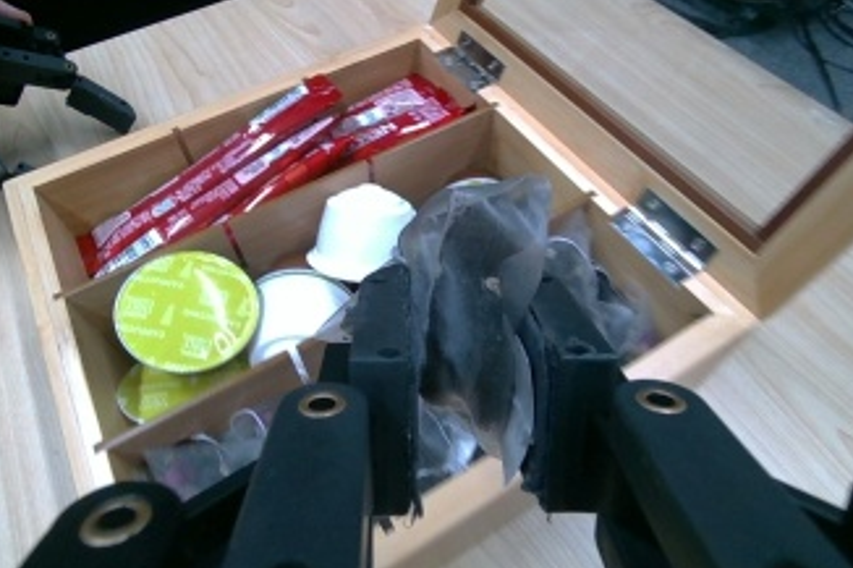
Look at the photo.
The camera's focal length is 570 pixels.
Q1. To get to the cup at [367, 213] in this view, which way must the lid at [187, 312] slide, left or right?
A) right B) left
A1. A) right

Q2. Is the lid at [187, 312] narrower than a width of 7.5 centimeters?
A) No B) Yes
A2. B) Yes

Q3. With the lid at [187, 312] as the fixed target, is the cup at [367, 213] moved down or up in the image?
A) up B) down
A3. B) down

